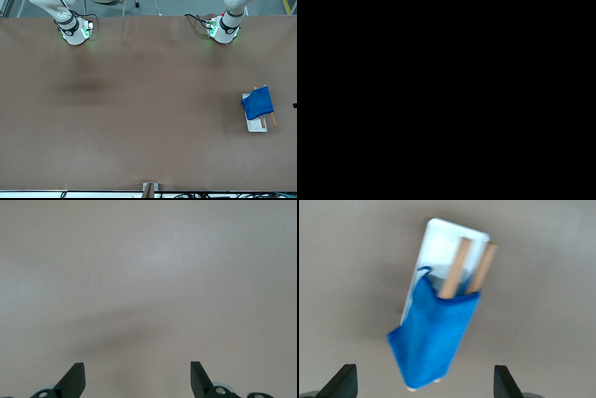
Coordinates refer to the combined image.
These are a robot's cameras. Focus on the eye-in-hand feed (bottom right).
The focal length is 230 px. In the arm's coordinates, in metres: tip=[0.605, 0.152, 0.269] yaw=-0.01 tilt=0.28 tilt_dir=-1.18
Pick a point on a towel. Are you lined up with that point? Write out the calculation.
Towel: pixel (431, 331)
Where the gripper would land: (418, 288)
Error right in the image ≈ 0.015 m
Error up in the image ≈ -0.043 m
Image right, in the arm's axes = (cos(yaw), sin(yaw)) = (cos(-0.01), sin(-0.01)) = (1.000, -0.010)
Image up, in the arm's axes = (-sin(yaw), cos(yaw)) = (0.010, 1.000)
Move = error right × image right + error up × image up = 0.015 × (1.000, -0.010) + (-0.043) × (0.010, 1.000) = (0.015, -0.043) m
Goal = tip + move = (0.605, 0.152) + (0.015, -0.043) = (0.620, 0.109) m
Distance to move = √(0.015² + (-0.043)²) = 0.046 m
Lined up (within 0.02 m)? 0.046 ≥ 0.02, so no
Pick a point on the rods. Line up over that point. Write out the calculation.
Rods: pixel (456, 265)
Where the gripper would land: (418, 288)
Error right in the image ≈ 0.049 m
Error up in the image ≈ 0.047 m
Image right, in the arm's axes = (cos(yaw), sin(yaw)) = (cos(-0.01), sin(-0.01)) = (1.000, -0.010)
Image up, in the arm's axes = (-sin(yaw), cos(yaw)) = (0.010, 1.000)
Move = error right × image right + error up × image up = 0.049 × (1.000, -0.010) + 0.047 × (0.010, 1.000) = (0.049, 0.047) m
Goal = tip + move = (0.605, 0.152) + (0.049, 0.047) = (0.654, 0.199) m
Distance to move = √(0.049² + 0.047²) = 0.068 m
Lined up already (within 0.02 m)? 0.068 ≥ 0.02, so no
